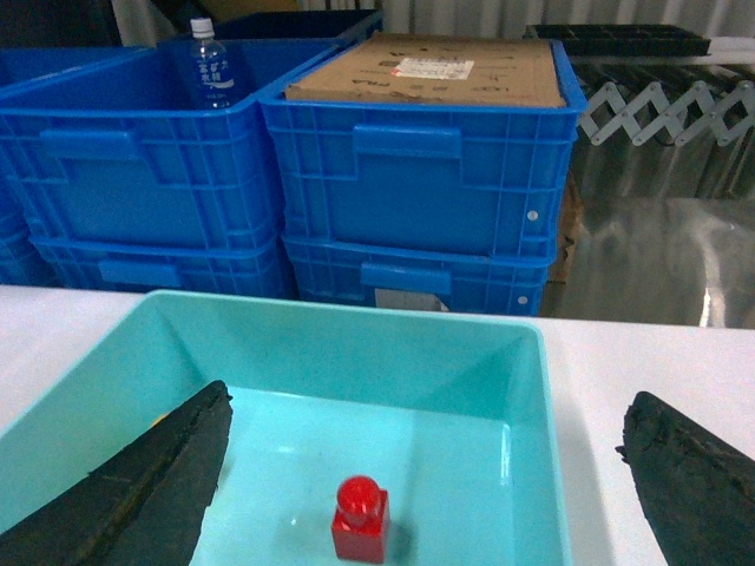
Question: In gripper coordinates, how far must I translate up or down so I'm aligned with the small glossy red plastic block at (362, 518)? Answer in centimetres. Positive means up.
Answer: -18.3

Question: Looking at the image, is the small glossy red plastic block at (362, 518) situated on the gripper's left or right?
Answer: left

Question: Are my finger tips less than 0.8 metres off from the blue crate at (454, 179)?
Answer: yes

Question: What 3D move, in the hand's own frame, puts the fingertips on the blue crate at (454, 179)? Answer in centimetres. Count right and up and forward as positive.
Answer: (5.5, -6.9, 39.4)

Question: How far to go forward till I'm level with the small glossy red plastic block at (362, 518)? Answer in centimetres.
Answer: 9.7

